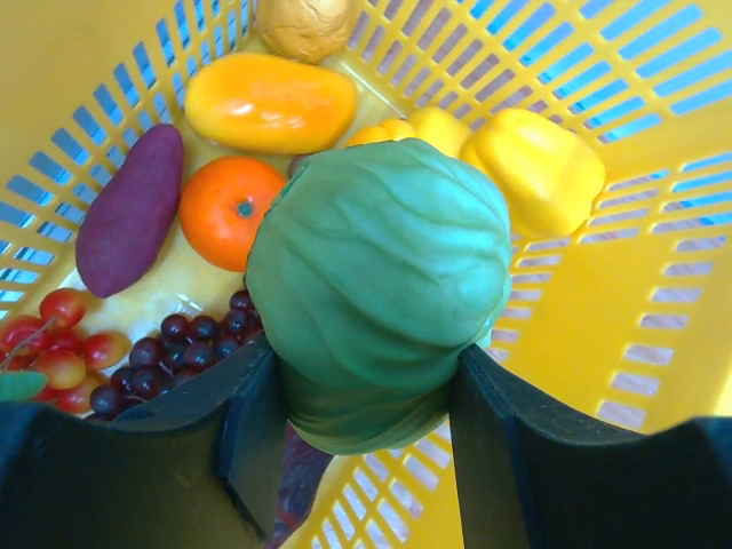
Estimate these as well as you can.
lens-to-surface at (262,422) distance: 4.0 in.
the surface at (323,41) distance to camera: 11.8 in.
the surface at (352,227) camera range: 3.9 in.
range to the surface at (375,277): 3.9 in.
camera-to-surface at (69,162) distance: 9.2 in.
